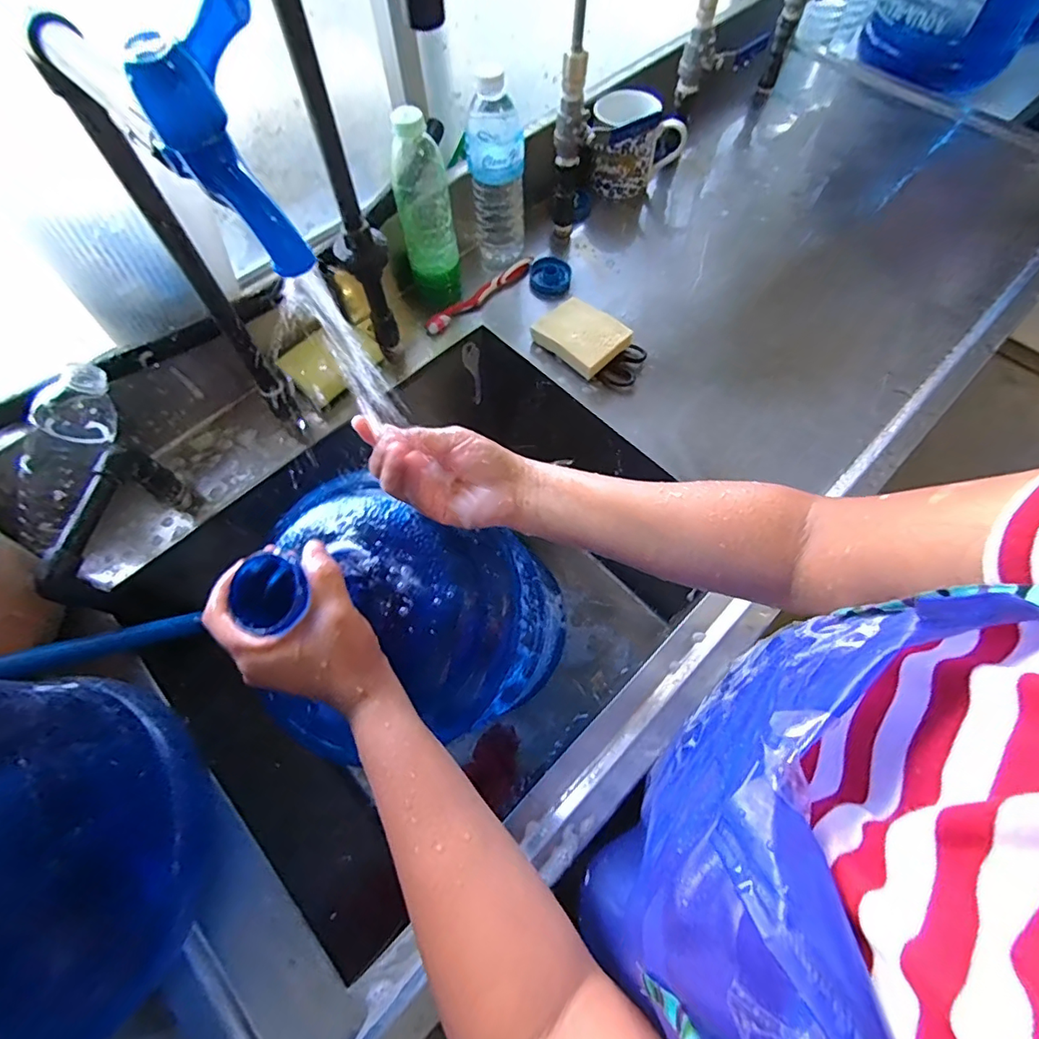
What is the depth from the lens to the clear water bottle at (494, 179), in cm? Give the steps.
Edges: (494, 64), (494, 271)
Actual size across the view ≈ 25.3 cm
Size in pixels = 271 − 64 = 207 px
Focal length ≈ 510 px
Distance = focal length × actual size / size in pixels = 510 × 25.3 / 207 = 62.3 cm
